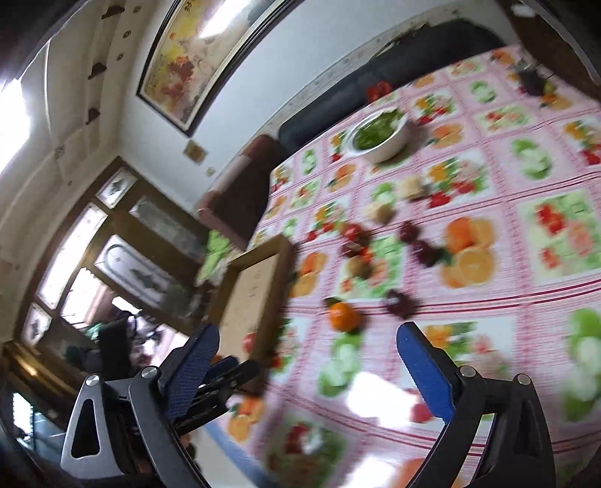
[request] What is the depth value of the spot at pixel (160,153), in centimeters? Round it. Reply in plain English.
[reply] Seen from the camera, the spot at pixel (160,153) lies at a depth of 238 centimetres.
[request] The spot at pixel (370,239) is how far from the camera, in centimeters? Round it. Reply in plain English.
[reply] By my estimate, the spot at pixel (370,239) is 32 centimetres from the camera.
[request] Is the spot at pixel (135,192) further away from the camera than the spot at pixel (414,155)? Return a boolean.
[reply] True
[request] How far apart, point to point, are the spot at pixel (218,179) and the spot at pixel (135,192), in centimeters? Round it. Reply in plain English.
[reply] A string stretched from the spot at pixel (218,179) to the spot at pixel (135,192) would measure 220 centimetres.
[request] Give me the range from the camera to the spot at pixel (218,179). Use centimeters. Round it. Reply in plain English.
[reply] From the lens, the spot at pixel (218,179) is about 153 centimetres away.
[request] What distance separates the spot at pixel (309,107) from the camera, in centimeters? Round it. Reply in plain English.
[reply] Seen from the camera, the spot at pixel (309,107) lies at a depth of 145 centimetres.
